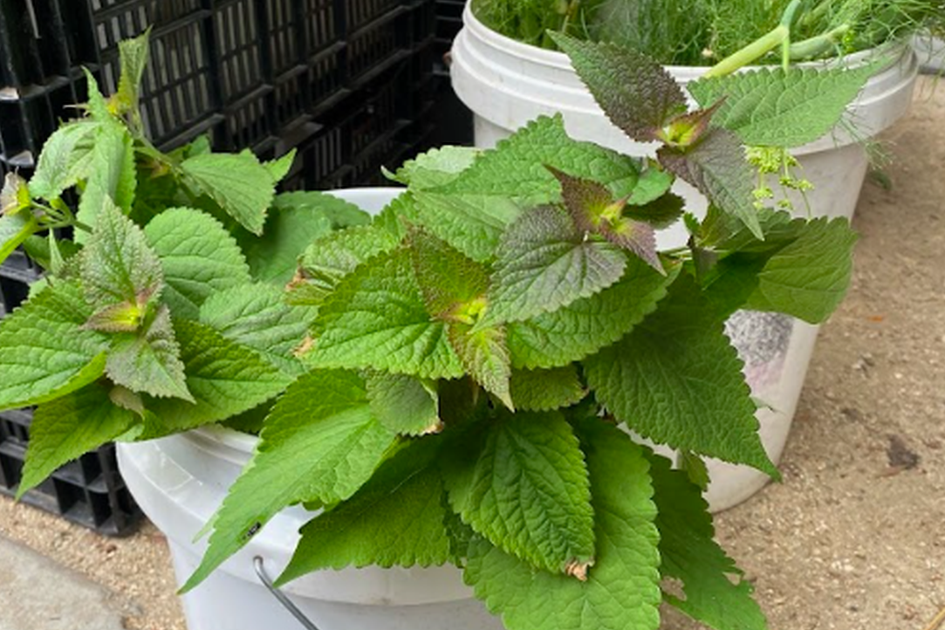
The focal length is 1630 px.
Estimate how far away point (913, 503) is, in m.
1.400
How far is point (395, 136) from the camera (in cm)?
154.9
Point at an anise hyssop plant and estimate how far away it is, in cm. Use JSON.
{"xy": [439, 343], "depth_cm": 82.6}
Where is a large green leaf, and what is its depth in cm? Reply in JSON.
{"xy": [301, 459], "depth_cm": 84.4}
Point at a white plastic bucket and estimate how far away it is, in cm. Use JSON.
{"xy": [827, 164], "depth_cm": 120.2}
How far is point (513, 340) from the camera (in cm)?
82.4
